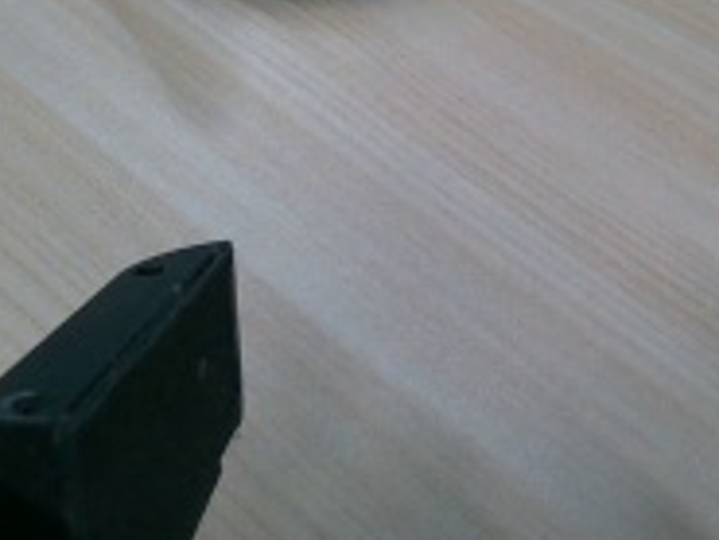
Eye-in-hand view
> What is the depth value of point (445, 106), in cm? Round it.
~16 cm
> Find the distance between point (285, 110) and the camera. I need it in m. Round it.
~0.16 m
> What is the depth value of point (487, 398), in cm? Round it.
~13 cm
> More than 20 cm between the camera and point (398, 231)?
nope
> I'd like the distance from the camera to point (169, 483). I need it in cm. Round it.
~8 cm
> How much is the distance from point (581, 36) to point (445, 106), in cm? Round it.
~4 cm
